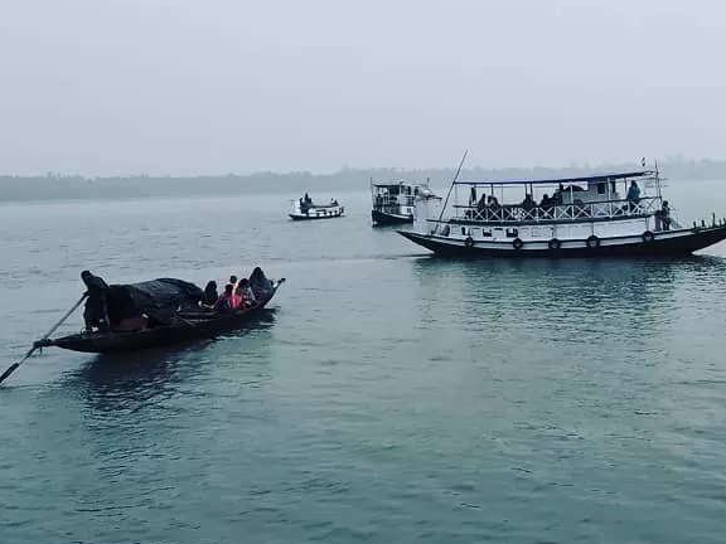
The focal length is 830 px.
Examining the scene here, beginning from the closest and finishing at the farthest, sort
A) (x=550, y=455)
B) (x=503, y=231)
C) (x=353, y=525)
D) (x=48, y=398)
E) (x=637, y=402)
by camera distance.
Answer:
1. (x=353, y=525)
2. (x=550, y=455)
3. (x=637, y=402)
4. (x=48, y=398)
5. (x=503, y=231)

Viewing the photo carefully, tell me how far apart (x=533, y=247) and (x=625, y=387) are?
3465 cm

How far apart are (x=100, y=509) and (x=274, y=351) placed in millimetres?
15674

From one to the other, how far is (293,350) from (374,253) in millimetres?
42266

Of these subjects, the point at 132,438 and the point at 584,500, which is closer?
the point at 584,500

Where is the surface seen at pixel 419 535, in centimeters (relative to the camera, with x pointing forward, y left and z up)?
(1576, -108, -478)

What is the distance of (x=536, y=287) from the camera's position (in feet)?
158

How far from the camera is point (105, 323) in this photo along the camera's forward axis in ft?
109

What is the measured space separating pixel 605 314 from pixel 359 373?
14.4 metres

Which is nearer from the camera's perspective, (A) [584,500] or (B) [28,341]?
(A) [584,500]

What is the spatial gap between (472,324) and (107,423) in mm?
17658

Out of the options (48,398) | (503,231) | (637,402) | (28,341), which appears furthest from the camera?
(503,231)

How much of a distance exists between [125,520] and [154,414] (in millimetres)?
8090

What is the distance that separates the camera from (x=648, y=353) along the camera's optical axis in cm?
2963

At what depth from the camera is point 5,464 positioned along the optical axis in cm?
2226

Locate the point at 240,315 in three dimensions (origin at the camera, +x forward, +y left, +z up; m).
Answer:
(39.52, 5.45, -1.92)

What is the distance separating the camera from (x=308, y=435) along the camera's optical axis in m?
22.4

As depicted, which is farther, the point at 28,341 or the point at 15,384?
the point at 28,341

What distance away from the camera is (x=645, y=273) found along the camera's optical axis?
51.2 metres

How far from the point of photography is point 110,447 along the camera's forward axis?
2287 cm

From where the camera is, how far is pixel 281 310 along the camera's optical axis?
4514 centimetres

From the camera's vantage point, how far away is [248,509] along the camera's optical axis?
1767cm

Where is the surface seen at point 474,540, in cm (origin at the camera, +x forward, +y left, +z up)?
(1536, -204, -480)
